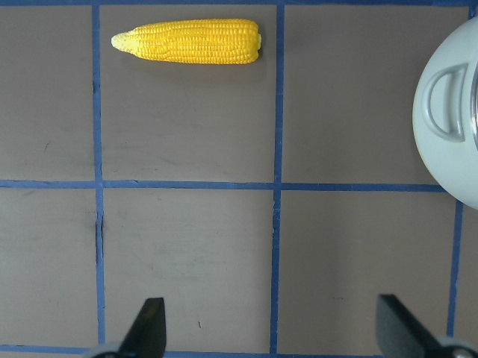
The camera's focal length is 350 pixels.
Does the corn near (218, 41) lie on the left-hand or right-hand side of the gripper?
Looks like left.

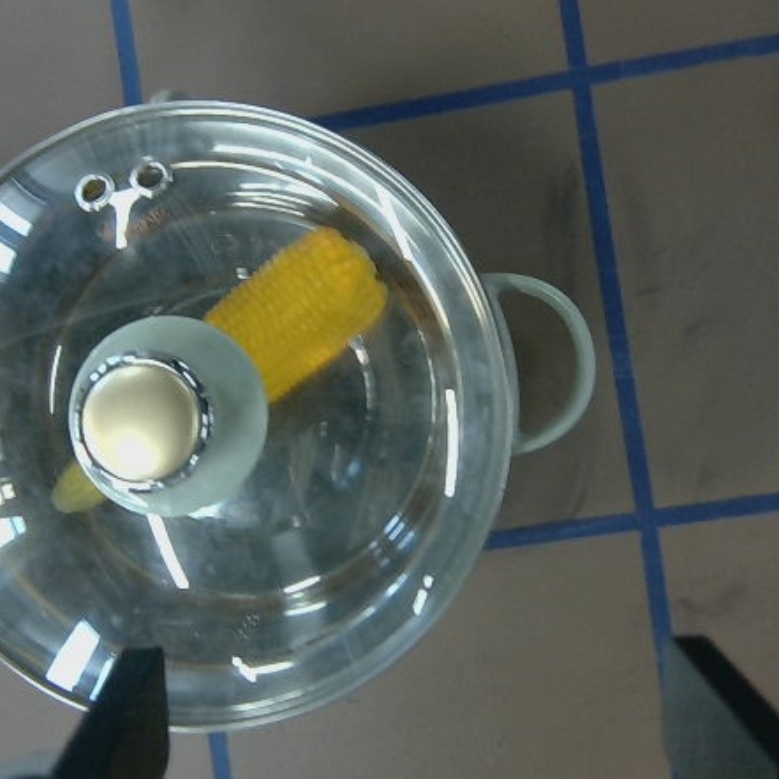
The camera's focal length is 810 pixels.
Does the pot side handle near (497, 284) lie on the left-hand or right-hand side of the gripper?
Looks like right.

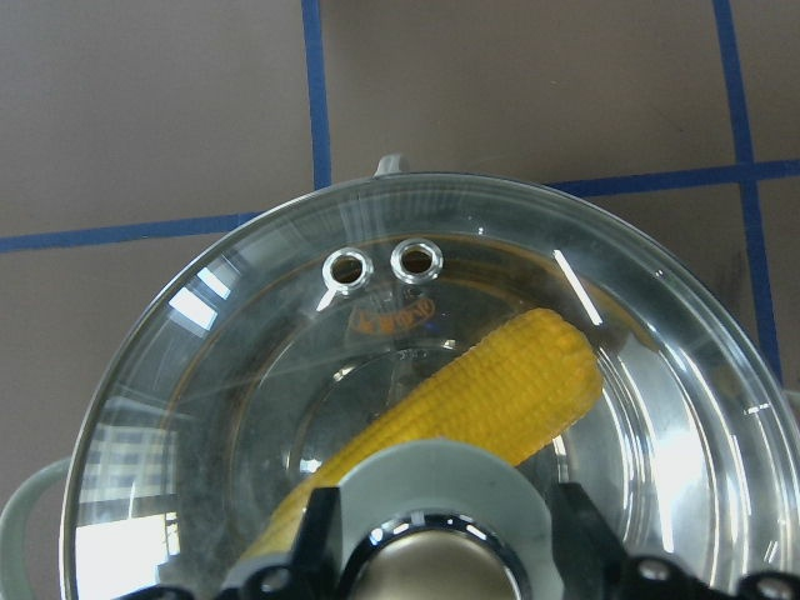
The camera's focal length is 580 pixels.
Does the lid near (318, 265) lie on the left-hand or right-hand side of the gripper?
Looks like left.

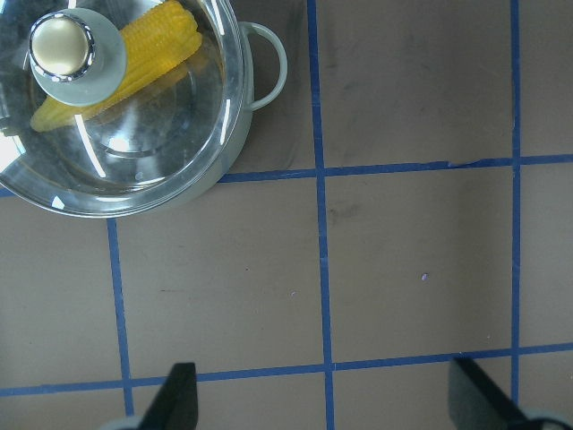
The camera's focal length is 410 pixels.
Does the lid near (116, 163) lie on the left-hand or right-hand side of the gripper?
Looks like left.

